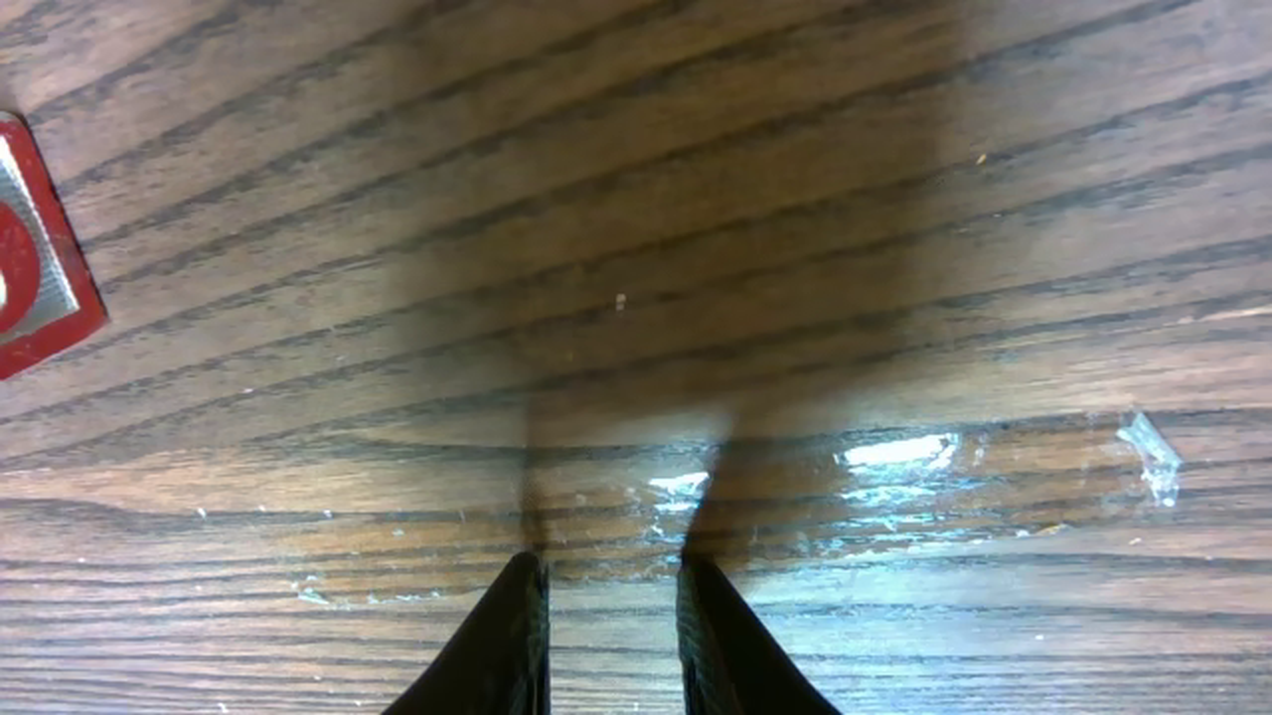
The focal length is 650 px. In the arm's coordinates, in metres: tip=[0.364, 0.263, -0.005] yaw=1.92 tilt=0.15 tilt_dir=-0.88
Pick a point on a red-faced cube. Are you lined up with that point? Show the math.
Red-faced cube: pixel (30, 247)
Going straight down, the gripper lands at: (632, 572)
Offset right in the image ≈ -0.078 m
Offset up in the image ≈ 0.049 m
Image right, in the arm's axes = (cos(yaw), sin(yaw)) = (cos(1.92), sin(1.92)) = (-0.342, 0.940)
Image up, in the arm's axes = (-sin(yaw), cos(yaw)) = (-0.940, -0.342)
Move = offset right * image right + offset up * image up = -0.078 * (-0.342, 0.940) + 0.049 * (-0.940, -0.342) = (-0.019, -0.090) m
Target = tip + move = (0.364, 0.263) + (-0.019, -0.090) = (0.345, 0.173) m
Distance to move = sqrt((-0.019)^2 + (-0.090)^2) = 0.092 m
Lined up (within 0.02 m)? 0.092 >= 0.02, so no
